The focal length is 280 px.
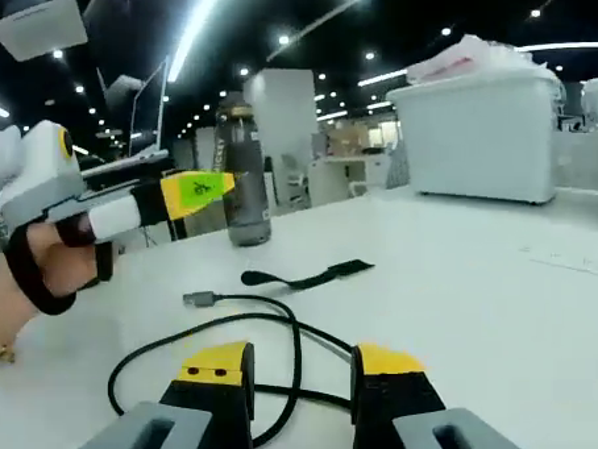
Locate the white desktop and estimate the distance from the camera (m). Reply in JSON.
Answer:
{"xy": [495, 303], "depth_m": 0.185}

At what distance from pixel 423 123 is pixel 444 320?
545 mm

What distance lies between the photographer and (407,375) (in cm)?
7.7

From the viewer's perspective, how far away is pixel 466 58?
1.423ft

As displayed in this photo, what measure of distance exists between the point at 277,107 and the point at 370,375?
5.16m

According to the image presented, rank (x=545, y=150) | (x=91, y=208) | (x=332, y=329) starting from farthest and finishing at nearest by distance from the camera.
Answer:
1. (x=545, y=150)
2. (x=332, y=329)
3. (x=91, y=208)

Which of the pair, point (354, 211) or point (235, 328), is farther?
point (354, 211)

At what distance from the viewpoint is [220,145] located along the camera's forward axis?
0.38m

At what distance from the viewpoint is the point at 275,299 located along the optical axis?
263 millimetres

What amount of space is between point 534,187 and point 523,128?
0.12m

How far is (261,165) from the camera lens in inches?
16.98

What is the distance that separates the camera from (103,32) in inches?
23.57

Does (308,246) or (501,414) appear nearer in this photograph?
(501,414)

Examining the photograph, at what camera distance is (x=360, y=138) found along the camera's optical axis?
412.2 cm

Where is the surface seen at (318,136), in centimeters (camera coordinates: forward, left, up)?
(426.5, -29.9, 140.0)

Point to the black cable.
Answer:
[297, 356]

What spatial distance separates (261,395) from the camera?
0.14 metres

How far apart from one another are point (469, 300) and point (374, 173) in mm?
2843

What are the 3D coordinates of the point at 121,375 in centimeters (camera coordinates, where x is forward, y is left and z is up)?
(15.3, 13.2, -11.3)
